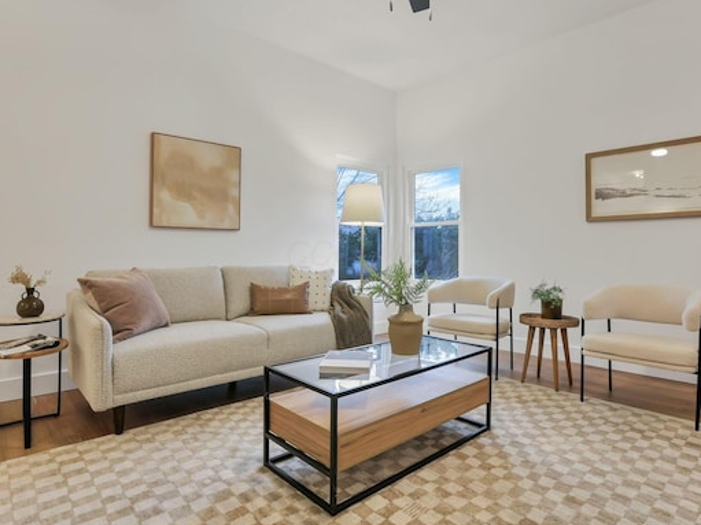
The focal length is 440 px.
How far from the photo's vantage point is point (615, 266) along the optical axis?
372cm

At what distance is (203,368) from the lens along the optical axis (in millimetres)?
2788

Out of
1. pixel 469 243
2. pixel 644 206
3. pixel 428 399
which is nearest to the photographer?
pixel 428 399

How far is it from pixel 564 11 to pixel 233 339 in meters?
3.73

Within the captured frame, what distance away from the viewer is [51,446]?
2365mm

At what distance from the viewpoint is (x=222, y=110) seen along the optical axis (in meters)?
4.03

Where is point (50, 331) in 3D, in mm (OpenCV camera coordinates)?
(-2124, 483, 3262)

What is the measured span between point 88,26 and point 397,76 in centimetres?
304

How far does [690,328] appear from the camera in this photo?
251 centimetres

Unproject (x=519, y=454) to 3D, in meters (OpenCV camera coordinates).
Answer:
(0.84, 0.95, 2.16)

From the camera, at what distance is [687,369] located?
244 cm

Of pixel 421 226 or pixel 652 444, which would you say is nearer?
pixel 652 444

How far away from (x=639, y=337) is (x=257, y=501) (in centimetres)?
247

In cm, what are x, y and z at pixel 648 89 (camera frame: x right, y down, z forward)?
(247, -143, 350)

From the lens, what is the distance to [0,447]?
235cm

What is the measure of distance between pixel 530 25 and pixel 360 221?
2.34 meters

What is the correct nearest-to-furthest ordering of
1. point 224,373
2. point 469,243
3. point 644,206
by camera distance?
1. point 224,373
2. point 644,206
3. point 469,243

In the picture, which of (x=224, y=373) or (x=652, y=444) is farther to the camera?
(x=224, y=373)

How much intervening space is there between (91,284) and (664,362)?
3414mm

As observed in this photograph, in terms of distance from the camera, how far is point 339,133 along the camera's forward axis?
196 inches

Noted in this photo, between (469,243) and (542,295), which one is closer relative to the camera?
(542,295)

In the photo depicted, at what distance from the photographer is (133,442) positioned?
7.84ft

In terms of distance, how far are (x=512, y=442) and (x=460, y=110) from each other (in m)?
3.72
